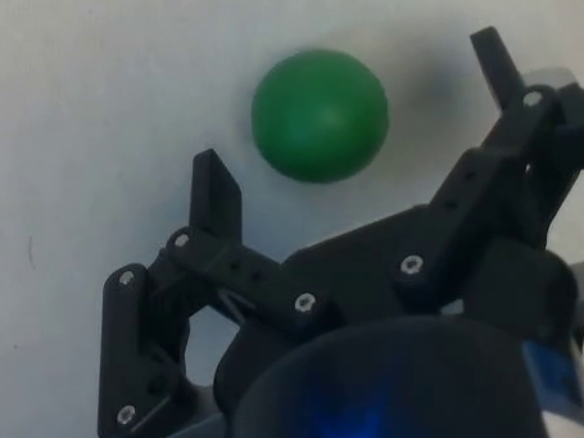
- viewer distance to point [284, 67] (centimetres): 24.4
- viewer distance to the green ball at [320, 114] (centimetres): 23.5
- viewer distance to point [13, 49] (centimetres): 25.7
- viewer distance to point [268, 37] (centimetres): 26.3
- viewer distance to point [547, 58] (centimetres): 27.5
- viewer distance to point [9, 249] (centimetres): 30.5
